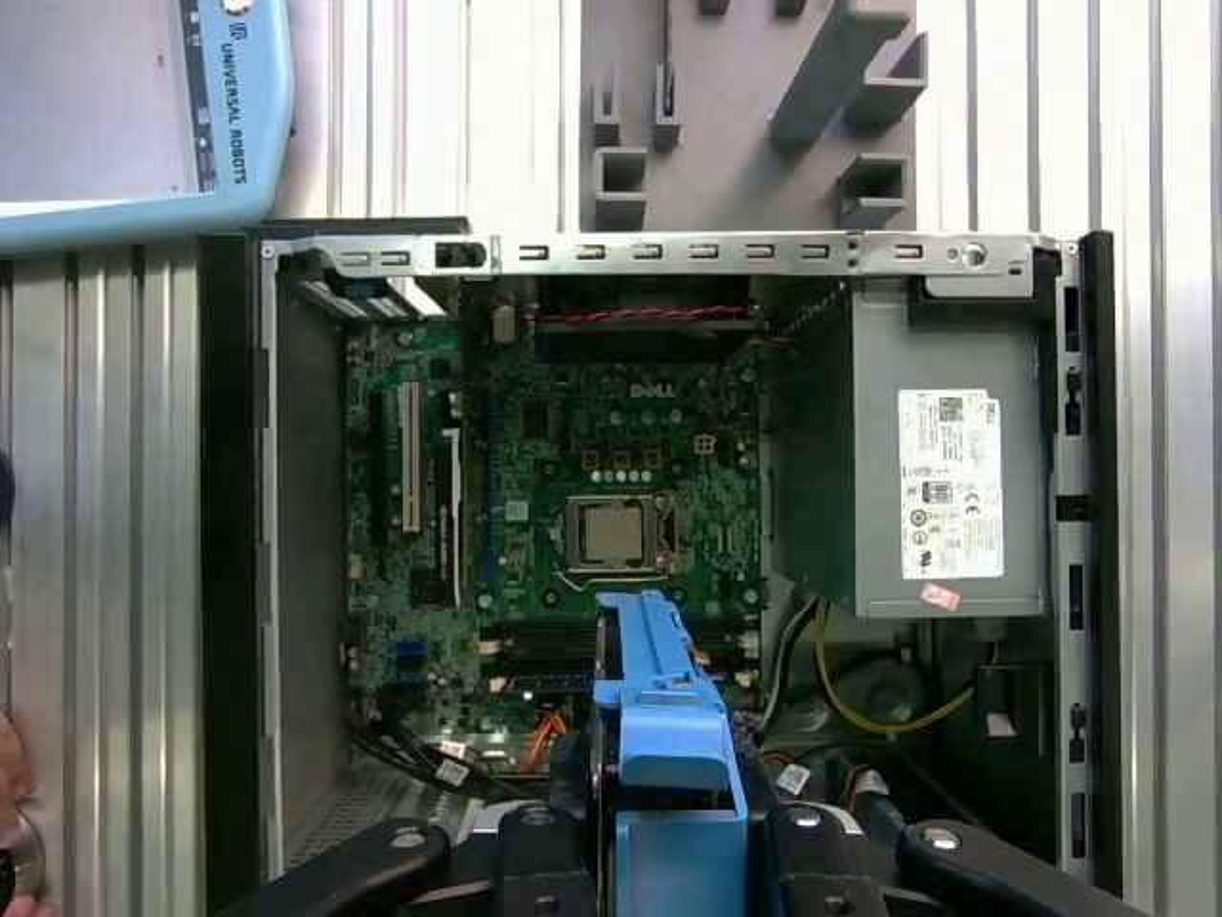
Q: A vertical line starts at the photo's centre and slides sideways. To cross the white sticker located at (x=951, y=520) before reaching a side edge, which way should it slide, left or right?
A: right
Q: The white sticker located at (x=951, y=520) would linger in the frame longest under a pan in which direction, left or right?
A: right
